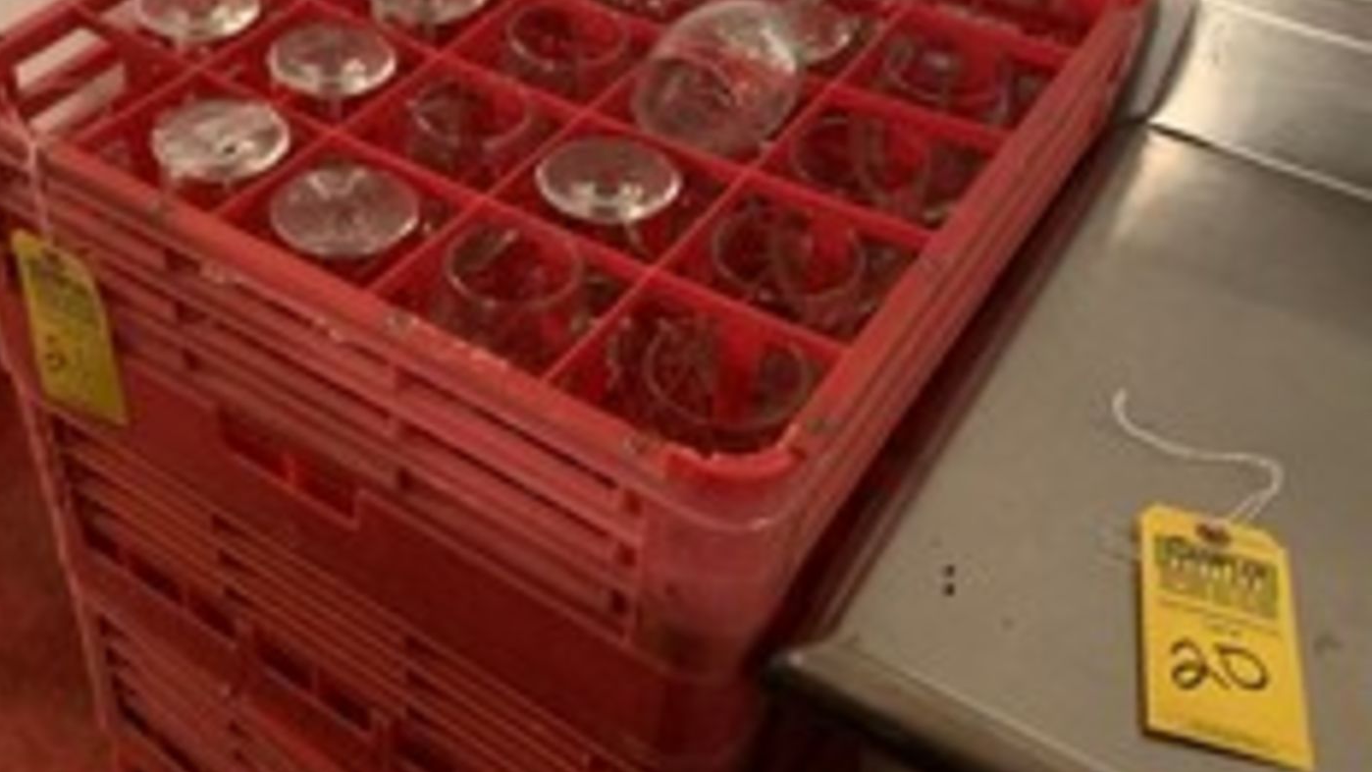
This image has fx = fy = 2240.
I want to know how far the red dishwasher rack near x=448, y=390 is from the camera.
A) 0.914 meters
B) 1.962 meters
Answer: A
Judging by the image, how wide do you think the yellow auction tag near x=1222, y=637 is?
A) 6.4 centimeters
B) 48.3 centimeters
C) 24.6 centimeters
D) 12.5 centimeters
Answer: A
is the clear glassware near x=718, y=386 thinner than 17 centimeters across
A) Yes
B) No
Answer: A
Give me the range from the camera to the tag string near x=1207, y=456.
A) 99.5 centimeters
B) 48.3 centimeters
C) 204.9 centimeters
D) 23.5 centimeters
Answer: A
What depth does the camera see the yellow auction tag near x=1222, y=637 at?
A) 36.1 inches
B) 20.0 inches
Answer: A
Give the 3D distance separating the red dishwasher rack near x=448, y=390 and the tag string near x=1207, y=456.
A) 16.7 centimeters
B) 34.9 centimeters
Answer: B
